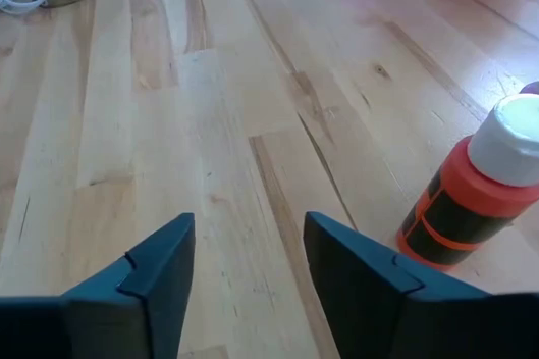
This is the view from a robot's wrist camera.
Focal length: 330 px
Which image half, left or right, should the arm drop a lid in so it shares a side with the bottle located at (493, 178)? Right.
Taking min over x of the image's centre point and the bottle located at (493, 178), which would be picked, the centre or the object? The centre.
